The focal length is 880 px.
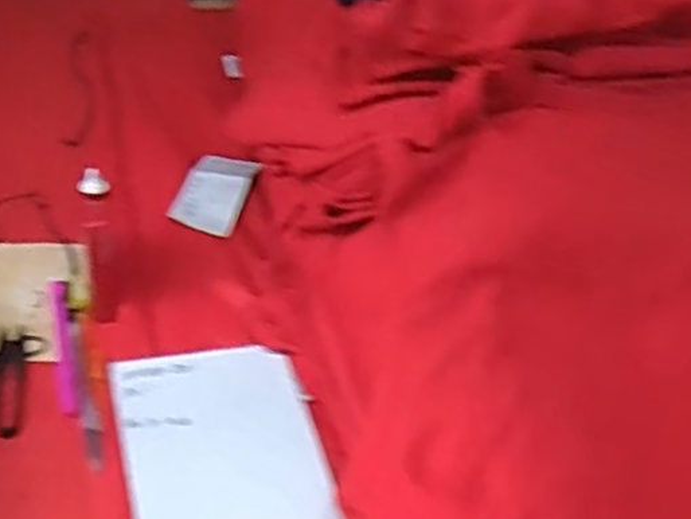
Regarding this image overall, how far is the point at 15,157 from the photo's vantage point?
2.538 feet

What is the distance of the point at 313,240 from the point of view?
25.49 inches

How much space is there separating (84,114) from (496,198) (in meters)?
0.421

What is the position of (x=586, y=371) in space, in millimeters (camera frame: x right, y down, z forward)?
(146, 71, 577)

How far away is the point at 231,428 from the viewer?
1.916 ft

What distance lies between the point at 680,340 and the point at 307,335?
23.8 cm

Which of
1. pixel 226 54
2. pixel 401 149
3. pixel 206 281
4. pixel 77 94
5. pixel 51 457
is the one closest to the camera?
pixel 51 457

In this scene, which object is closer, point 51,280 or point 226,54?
point 51,280

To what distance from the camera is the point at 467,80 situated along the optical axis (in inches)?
24.43

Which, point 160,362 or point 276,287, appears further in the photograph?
point 276,287

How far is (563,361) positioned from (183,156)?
39.5cm

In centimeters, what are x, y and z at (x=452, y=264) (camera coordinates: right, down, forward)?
(6.6, 0.4, 59.6)

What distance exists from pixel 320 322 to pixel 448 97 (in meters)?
0.171

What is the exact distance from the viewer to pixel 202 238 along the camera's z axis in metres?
0.718

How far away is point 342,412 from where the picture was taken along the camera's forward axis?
0.568 m

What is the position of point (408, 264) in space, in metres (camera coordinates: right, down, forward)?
(0.039, 0.004, 0.599)

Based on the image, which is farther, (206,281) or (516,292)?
(206,281)

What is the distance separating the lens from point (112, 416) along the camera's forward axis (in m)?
0.580

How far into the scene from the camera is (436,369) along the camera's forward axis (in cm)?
54.4

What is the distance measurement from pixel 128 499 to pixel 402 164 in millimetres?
286

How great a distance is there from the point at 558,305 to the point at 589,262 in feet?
0.138

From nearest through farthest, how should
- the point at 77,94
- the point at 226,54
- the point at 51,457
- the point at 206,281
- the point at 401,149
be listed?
the point at 51,457, the point at 401,149, the point at 206,281, the point at 77,94, the point at 226,54

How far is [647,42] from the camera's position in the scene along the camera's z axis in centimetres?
68.8
